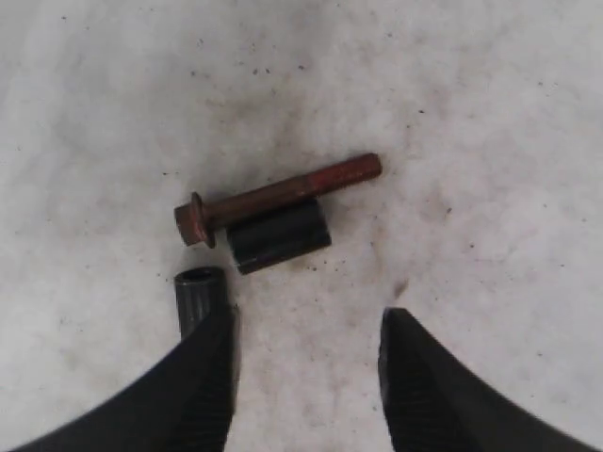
- What's the distance to the rusty bolt at pixel (278, 197) from the camera position? Report lengths in centimetres. No need to be exact. Use a full sentence.
- The photo places the rusty bolt at pixel (278, 197) at a depth of 16 cm.
- i need the depth for the dark sleeve at pixel (280, 236)
Report lengths in centimetres. No need to be exact. Use a full sentence.
- The range from the camera to the dark sleeve at pixel (280, 236) is 16 cm.
- closer one? point (200, 430) / point (408, 192)
Use a full sentence.
- In this photo, of point (200, 430) and point (408, 192), the one closer to the camera is point (200, 430).
